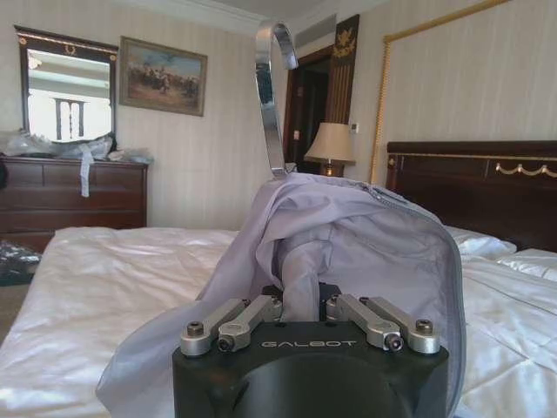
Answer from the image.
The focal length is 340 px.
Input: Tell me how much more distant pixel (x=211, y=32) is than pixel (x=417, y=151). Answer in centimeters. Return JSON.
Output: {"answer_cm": 119}
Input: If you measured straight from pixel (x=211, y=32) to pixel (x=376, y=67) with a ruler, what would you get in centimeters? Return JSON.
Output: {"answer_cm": 182}
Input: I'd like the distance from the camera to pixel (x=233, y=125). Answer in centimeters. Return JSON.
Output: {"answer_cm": 383}
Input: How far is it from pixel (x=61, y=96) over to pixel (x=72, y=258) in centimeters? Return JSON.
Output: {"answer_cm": 247}
